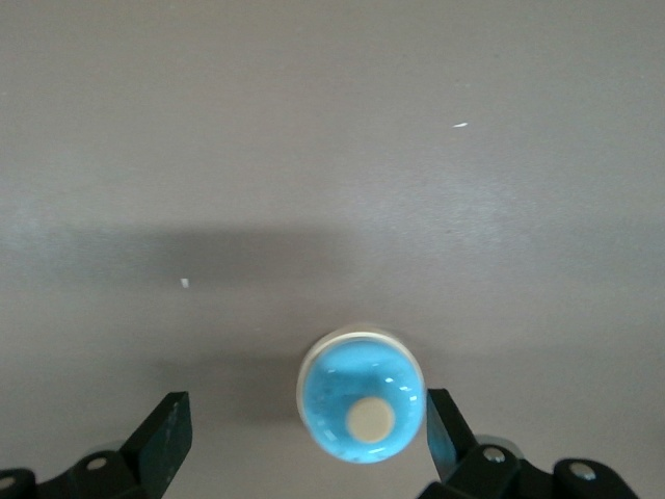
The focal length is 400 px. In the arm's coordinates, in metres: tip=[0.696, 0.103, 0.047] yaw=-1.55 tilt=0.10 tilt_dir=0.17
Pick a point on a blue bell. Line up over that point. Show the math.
Blue bell: at (361, 395)
Spot straight below the gripper: (312, 377)
Gap right in the image ≈ 0.022 m
Gap up in the image ≈ -0.005 m
Image right, in the arm's axes = (cos(yaw), sin(yaw)) = (cos(-1.55), sin(-1.55)) = (0.021, -1.000)
Image up, in the arm's axes = (-sin(yaw), cos(yaw)) = (1.000, 0.021)
Move = gap right × image right + gap up × image up = 0.022 × (0.021, -1.000) + (-0.005) × (1.000, 0.021) = (-0.005, -0.022) m
Goal = tip + move = (0.696, 0.103) + (-0.005, -0.022) = (0.691, 0.081) m
Length of the move = √((-0.005)² + (-0.022)²) = 0.023 m
Lined up already (within 0.02 m)? 0.023 ≥ 0.02, so no
